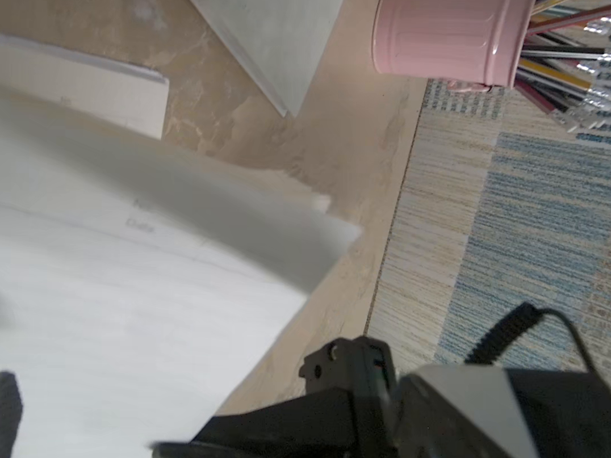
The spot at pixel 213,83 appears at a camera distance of 0.190 m.
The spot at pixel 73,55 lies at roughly 0.119 m from the camera.
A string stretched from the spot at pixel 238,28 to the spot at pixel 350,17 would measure 0.150 m.
